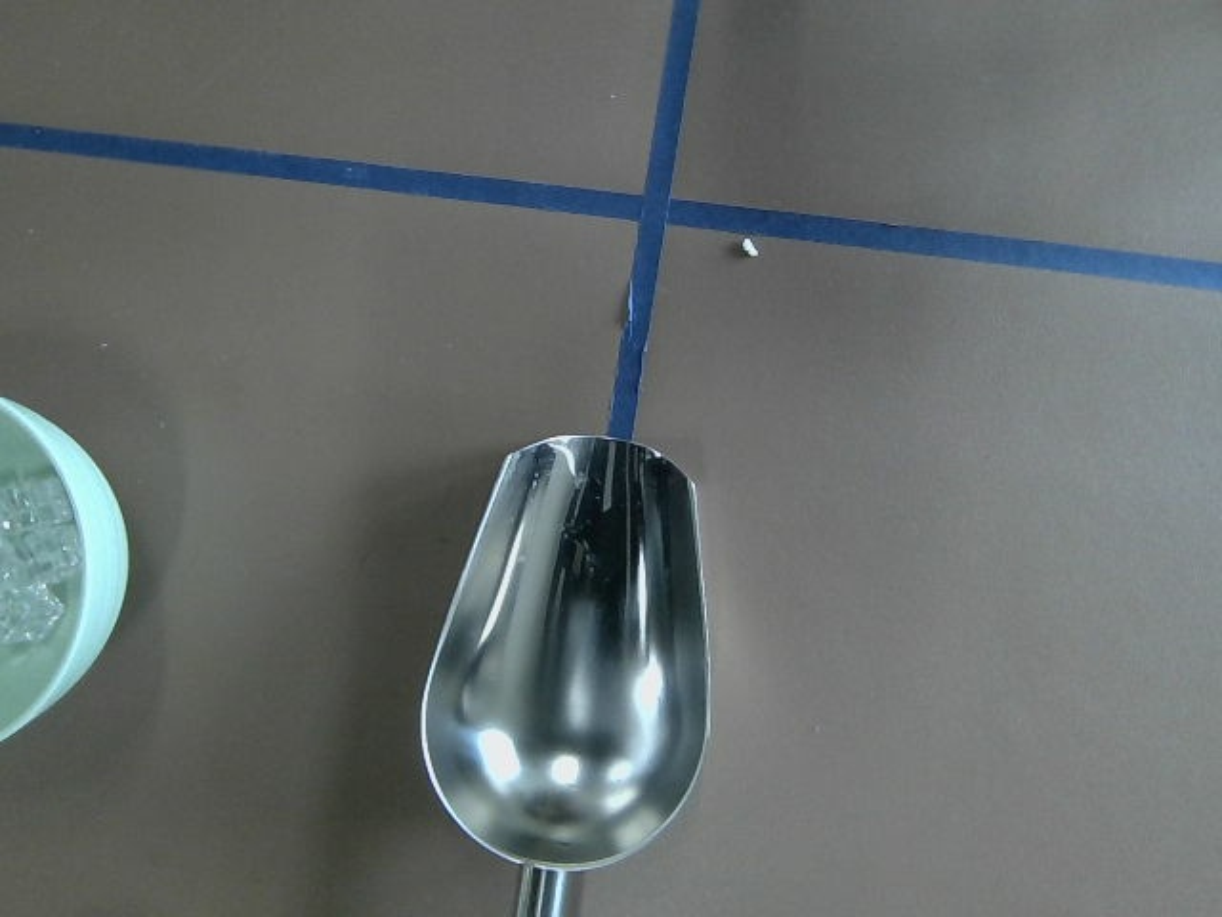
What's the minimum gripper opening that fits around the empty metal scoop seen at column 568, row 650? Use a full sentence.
The physical width of the empty metal scoop seen at column 568, row 650 comes out to 9.5 cm.
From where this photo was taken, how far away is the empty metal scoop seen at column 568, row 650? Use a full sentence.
The empty metal scoop seen at column 568, row 650 has a depth from the camera of 31.3 cm.
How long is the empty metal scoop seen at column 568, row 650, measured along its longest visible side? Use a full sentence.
A ruler laid along the empty metal scoop seen at column 568, row 650 would read about 14.9 cm.
